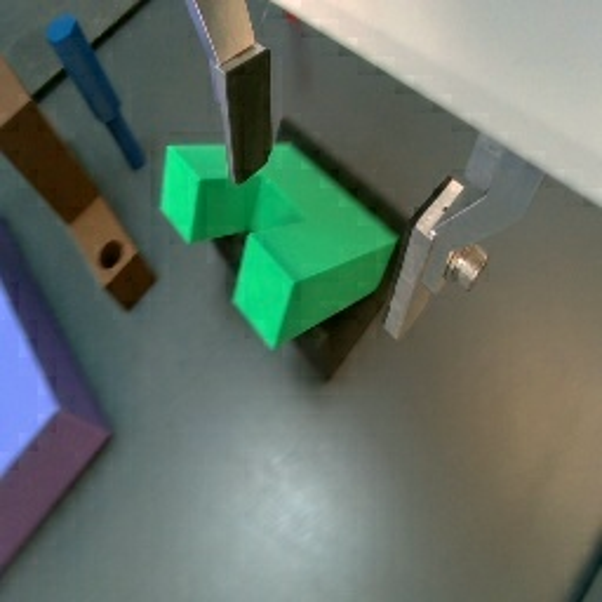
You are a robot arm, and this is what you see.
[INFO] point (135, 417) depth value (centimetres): 25.2
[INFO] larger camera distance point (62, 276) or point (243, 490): point (62, 276)
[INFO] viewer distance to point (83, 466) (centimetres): 24.2
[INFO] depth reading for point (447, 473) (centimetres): 20.8
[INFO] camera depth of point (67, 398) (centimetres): 22.1
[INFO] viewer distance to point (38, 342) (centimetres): 23.7
